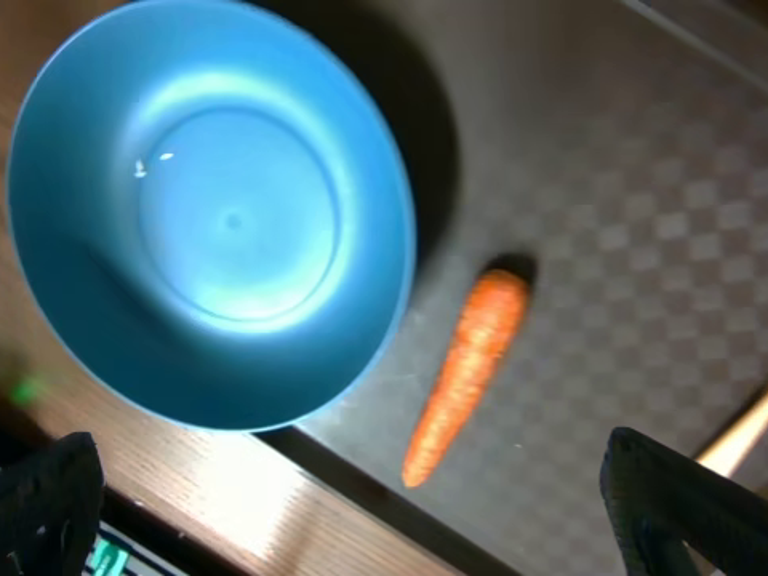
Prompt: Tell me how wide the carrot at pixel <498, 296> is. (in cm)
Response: 2.3 centimetres

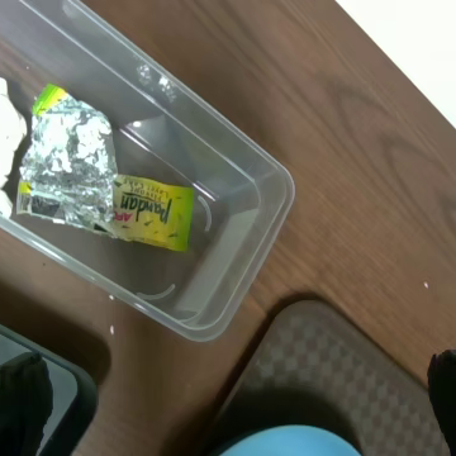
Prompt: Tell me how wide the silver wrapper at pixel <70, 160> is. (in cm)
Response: 6.4 centimetres

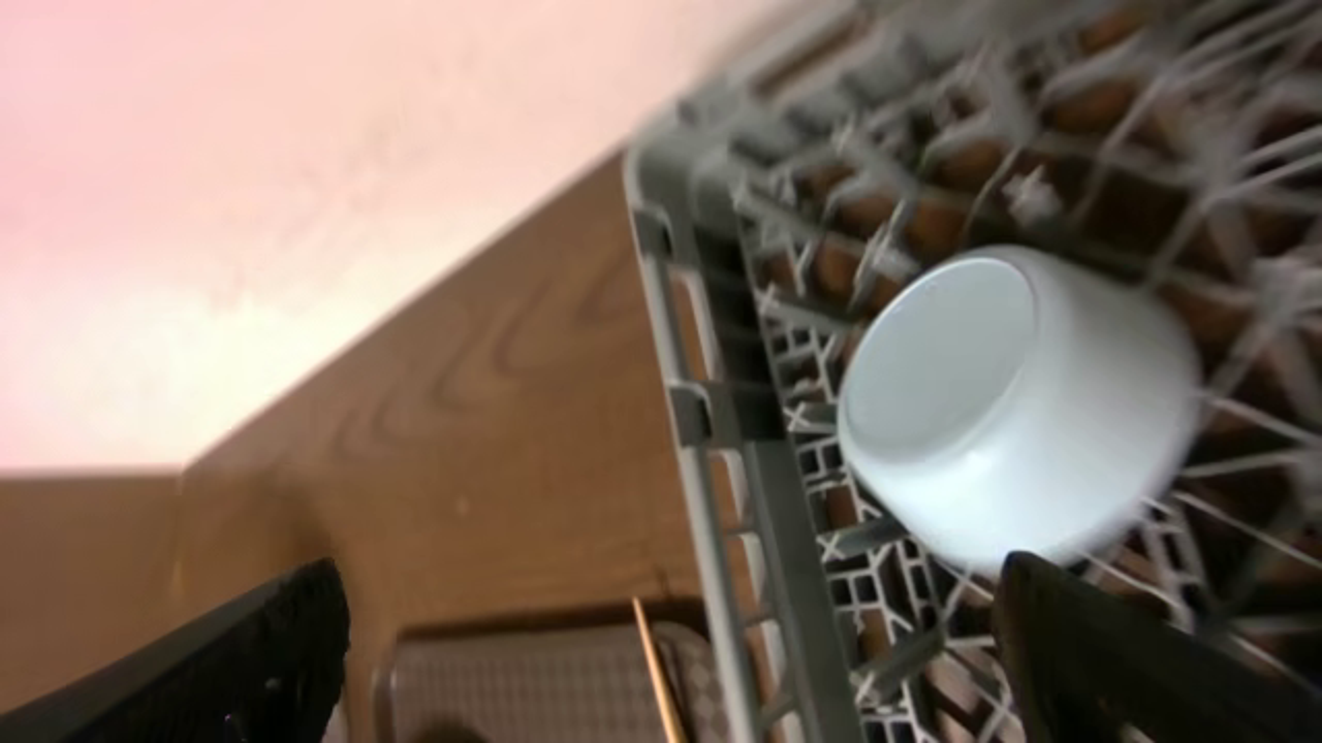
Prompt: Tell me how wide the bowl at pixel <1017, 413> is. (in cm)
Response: 11.0 centimetres

